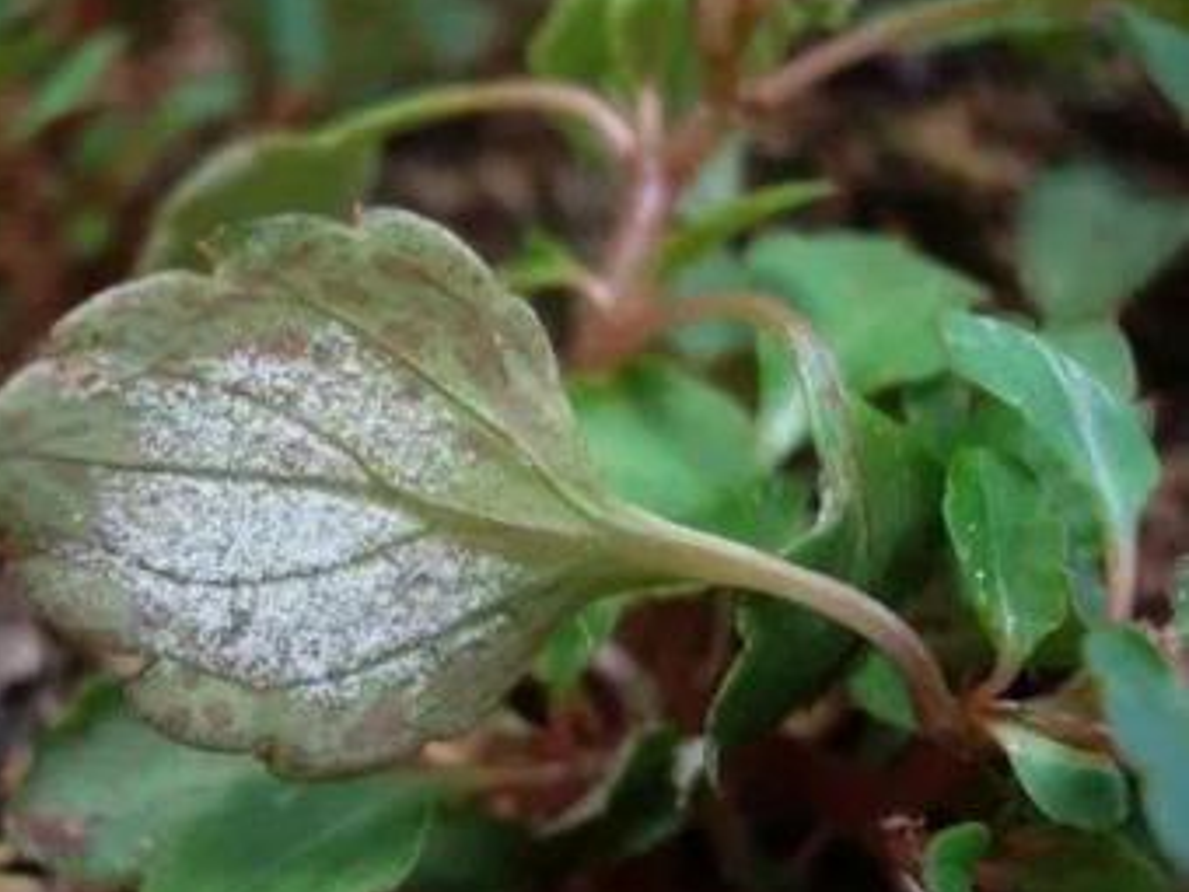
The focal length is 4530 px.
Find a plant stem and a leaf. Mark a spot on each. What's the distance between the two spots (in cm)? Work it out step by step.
Plant stem: pixel (802, 592), depth ≈ 25.4 cm
Leaf: pixel (302, 491), depth ≈ 25.5 cm
Gap across the image ≈ 2.9 cm
Depth gap = 25.5 - 25.4 = 0.1 cm
Distance = √(gap across the image² + depth gap²) = √(2.9² + 0.1²) = 2.9 cm
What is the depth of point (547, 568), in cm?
25.7
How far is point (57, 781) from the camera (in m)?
0.28
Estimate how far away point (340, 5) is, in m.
0.37
